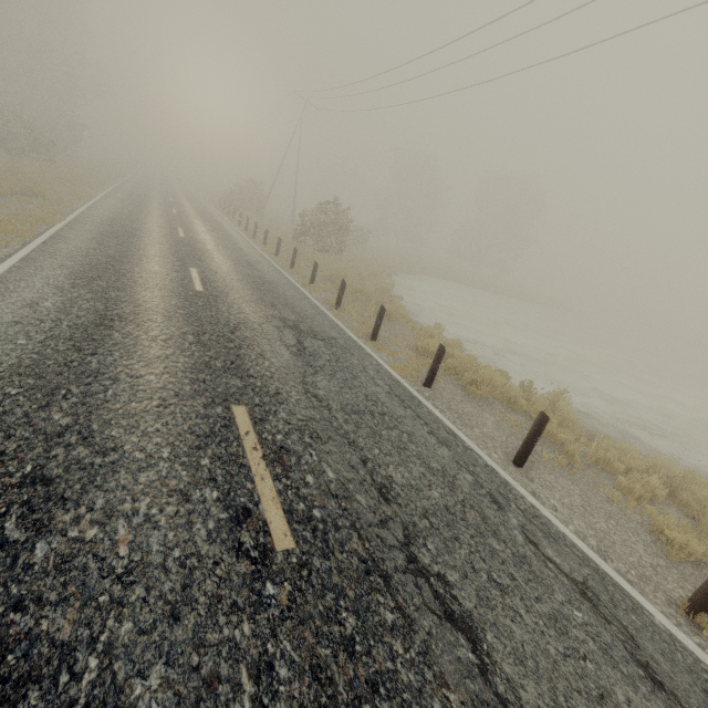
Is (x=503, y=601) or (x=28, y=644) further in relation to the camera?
(x=503, y=601)

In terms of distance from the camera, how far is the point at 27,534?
8.57ft

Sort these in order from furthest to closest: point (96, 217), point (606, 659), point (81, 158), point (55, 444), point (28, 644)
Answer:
1. point (81, 158)
2. point (96, 217)
3. point (55, 444)
4. point (606, 659)
5. point (28, 644)

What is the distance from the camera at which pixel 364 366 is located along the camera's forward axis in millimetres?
7551

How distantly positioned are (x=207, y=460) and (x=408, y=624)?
241 centimetres

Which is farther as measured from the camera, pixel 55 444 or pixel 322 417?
pixel 322 417

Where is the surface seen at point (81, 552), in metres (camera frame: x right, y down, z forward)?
(-2.00, 1.45, 2.59)

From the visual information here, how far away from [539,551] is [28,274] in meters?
9.84

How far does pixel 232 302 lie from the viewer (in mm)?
8727

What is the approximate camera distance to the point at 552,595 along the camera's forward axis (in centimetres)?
347

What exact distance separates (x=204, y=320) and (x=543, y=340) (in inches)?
771

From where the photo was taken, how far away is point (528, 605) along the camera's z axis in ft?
10.7

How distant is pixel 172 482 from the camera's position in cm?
336

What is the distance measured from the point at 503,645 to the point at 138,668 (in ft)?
8.64

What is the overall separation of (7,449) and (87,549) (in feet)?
4.79

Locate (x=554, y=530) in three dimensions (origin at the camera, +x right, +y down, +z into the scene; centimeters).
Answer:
(253, 223, 447)

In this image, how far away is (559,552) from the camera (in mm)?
4098

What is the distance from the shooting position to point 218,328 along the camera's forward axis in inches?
276

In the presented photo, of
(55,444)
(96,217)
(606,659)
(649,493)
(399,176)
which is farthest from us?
(399,176)

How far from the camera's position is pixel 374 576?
3059mm
